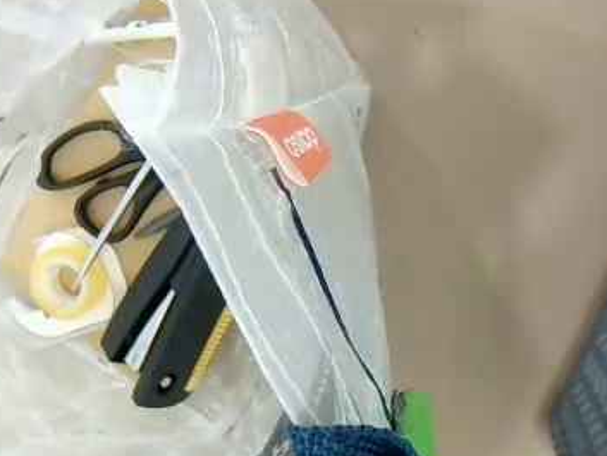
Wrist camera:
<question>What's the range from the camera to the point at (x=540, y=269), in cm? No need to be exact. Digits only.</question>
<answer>35</answer>
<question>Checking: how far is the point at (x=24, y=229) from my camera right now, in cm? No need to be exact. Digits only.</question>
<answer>32</answer>
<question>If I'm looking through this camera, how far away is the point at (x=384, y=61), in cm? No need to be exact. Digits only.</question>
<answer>34</answer>
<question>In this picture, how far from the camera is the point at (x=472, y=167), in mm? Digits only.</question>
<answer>343</answer>
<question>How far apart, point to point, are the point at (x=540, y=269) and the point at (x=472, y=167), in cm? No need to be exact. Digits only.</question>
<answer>7</answer>
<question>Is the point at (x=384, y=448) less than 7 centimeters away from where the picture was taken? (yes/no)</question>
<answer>No.</answer>
